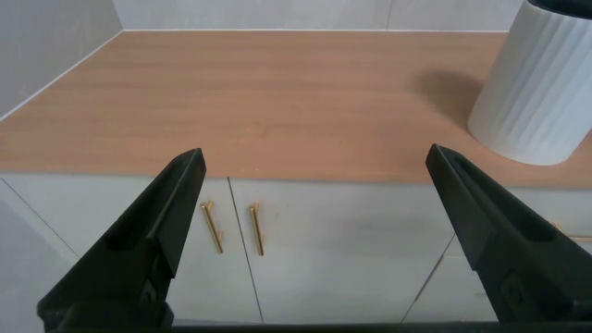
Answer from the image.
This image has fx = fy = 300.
Prompt: the camera and point (440, 235) more than 300 mm apart? Reply YES or NO.
Response: YES.

Prompt: How far is point (305, 113) from where the picture was taken?
Response: About 564 mm.

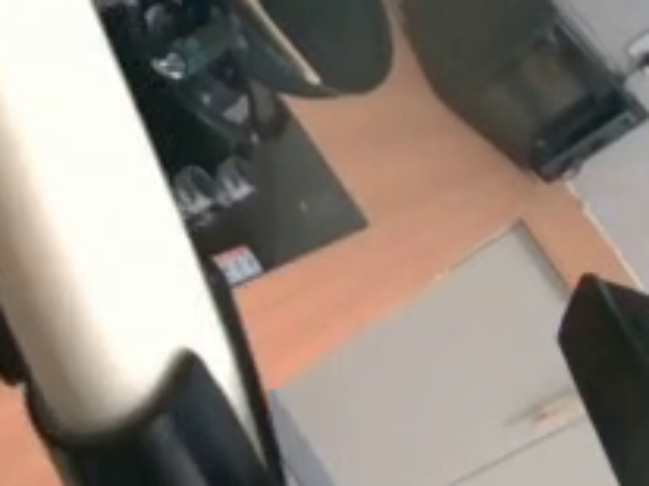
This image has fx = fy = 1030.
Prompt: the camera and point (481, 10) more than 3000 mm apart? Reply YES or NO.
Response: NO.

Prompt: How far is point (500, 58) from where the picture was taken?
Response: About 1863 mm.

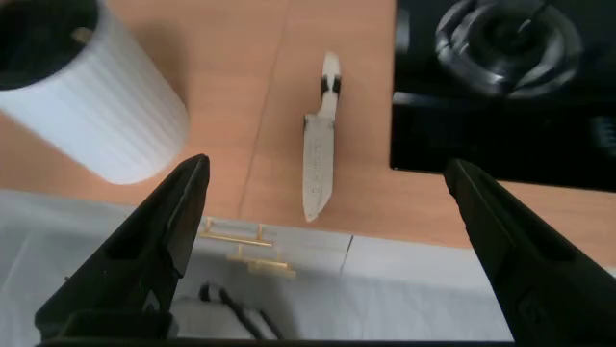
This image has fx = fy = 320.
Prompt: the camera and point (347, 289) more than 2000 mm apart? Reply YES or NO.
Response: NO.

Prompt: How far is point (255, 282) from where the picture was taken?
Response: About 1172 mm.

